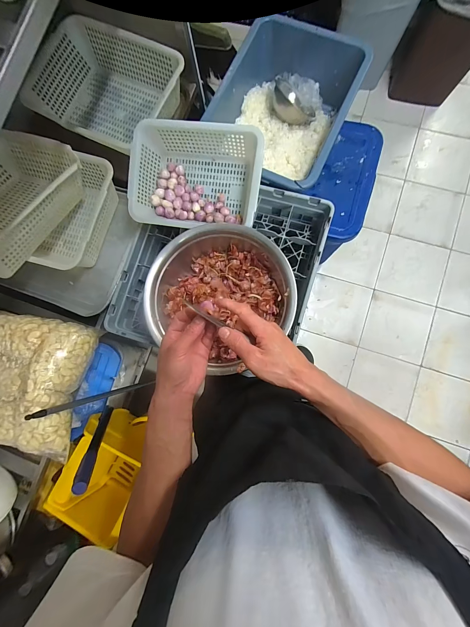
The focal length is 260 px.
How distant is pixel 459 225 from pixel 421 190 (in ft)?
0.87

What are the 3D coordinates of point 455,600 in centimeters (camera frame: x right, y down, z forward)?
(12.0, 15.6, 14.1)

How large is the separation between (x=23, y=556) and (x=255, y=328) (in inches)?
45.83

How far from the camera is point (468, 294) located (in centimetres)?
131.9

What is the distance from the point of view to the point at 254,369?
32.5cm

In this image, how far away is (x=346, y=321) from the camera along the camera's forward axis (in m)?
1.33

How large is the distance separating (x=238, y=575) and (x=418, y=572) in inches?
4.36

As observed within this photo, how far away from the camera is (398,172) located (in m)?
1.40

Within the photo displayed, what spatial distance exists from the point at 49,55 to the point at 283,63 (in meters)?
0.71

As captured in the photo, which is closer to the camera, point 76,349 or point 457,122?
point 76,349

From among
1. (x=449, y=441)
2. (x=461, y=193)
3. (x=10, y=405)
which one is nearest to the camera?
(x=10, y=405)

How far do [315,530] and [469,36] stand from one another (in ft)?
6.14

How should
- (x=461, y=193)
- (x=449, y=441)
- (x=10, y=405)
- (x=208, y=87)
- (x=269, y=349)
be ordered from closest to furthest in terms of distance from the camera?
(x=269, y=349) → (x=10, y=405) → (x=208, y=87) → (x=449, y=441) → (x=461, y=193)

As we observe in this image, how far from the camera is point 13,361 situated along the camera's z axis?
0.62 metres

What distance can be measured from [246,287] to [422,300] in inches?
43.76

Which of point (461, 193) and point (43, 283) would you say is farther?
point (461, 193)

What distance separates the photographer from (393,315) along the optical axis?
51.40 inches

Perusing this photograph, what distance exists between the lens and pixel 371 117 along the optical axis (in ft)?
4.76

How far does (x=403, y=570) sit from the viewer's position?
0.527 ft

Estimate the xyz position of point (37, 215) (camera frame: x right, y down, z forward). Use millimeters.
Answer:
(-452, -225, 596)

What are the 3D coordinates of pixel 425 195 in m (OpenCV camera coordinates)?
(0.996, -0.614, 1.361)

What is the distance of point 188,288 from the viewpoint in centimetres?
64.7
